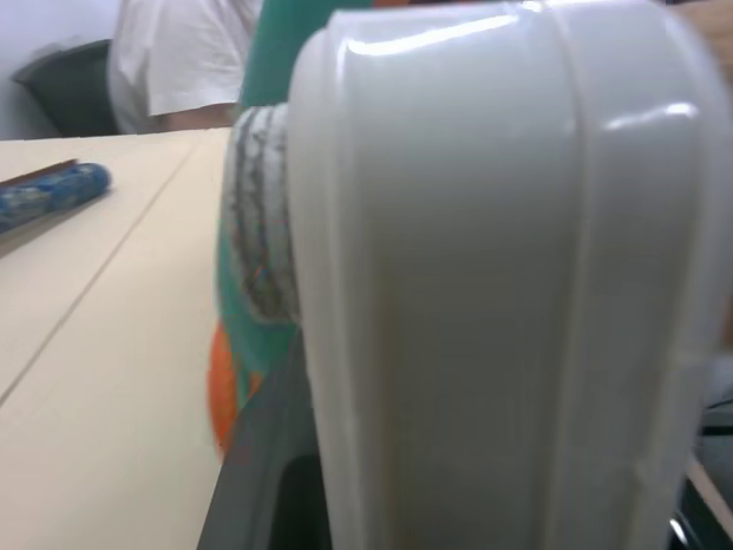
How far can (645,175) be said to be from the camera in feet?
0.15

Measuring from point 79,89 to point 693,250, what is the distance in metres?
1.05

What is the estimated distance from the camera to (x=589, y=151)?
46 millimetres

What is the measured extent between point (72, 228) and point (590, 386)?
495 mm

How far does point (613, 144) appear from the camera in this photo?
1.79 inches

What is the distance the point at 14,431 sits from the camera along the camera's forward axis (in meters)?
0.26

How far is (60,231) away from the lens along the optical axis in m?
0.43

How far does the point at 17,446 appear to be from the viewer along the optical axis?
25.6 cm

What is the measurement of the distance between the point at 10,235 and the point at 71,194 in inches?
2.59

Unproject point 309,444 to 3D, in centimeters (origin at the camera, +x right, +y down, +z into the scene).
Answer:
(-0.7, 2.2, 6.0)

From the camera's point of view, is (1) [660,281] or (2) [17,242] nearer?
(1) [660,281]

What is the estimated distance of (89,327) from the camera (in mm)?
330

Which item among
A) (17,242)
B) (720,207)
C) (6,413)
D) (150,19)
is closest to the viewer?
(720,207)

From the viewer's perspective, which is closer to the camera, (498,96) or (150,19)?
(498,96)

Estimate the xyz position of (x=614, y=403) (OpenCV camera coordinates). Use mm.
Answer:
(28, 15, 53)

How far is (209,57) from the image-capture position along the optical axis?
789mm

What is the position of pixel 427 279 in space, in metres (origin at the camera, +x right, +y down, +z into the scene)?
(0.006, 0.000, 0.048)

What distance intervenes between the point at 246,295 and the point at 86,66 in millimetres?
1044

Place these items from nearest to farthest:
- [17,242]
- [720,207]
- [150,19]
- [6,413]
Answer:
[720,207]
[6,413]
[17,242]
[150,19]

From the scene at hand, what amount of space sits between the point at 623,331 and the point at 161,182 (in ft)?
1.78

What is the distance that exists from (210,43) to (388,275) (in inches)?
34.48

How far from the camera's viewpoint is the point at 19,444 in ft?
0.84

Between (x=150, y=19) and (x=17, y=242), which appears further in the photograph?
(x=150, y=19)
